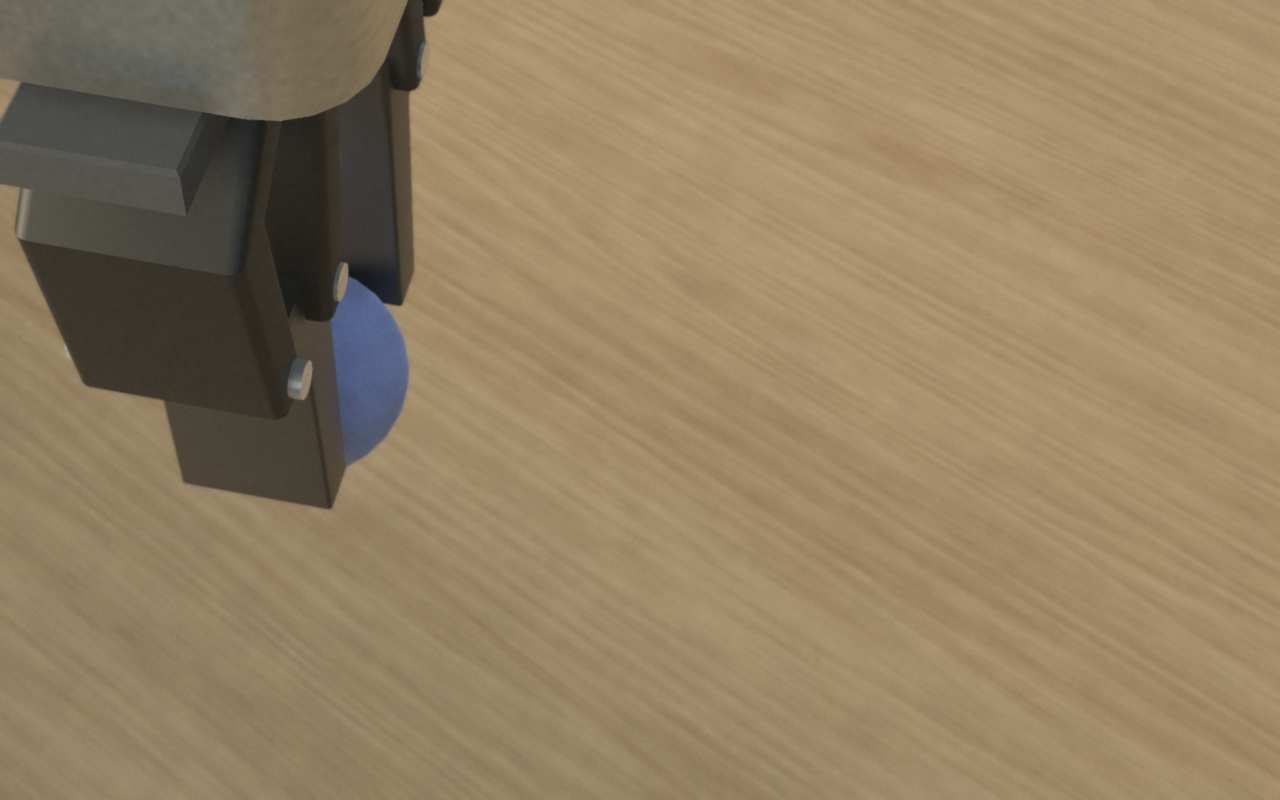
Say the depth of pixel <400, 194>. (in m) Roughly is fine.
It's roughly 0.30 m from the lens.
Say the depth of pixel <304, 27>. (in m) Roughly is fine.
It's roughly 0.21 m from the lens.
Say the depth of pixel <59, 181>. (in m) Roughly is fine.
It's roughly 0.21 m from the lens.
